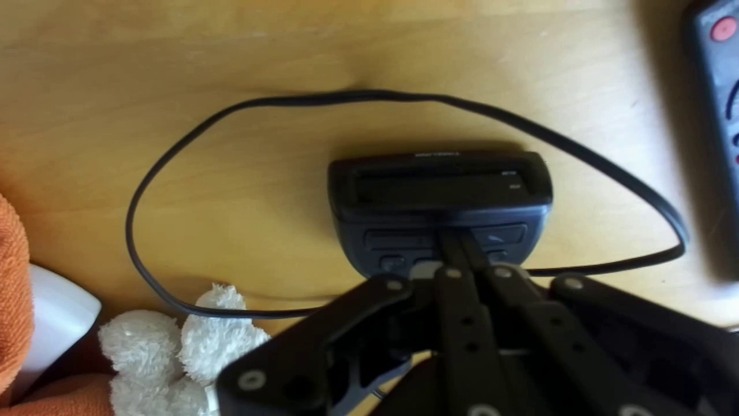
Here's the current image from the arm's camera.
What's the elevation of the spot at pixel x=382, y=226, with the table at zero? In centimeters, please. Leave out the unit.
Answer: 3.9
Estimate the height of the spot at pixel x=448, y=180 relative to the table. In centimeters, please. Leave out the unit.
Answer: 2.2
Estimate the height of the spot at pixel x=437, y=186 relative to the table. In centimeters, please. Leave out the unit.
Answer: 2.5
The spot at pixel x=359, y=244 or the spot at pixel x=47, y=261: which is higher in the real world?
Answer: spot at pixel x=359, y=244
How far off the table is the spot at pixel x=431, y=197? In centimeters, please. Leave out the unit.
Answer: 3.1
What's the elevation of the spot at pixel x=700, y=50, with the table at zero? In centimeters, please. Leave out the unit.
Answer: 2.1
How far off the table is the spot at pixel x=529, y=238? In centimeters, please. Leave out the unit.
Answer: 3.9
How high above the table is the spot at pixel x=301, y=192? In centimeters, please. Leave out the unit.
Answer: 0.0
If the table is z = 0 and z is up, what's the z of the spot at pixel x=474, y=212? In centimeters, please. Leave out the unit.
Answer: 3.8
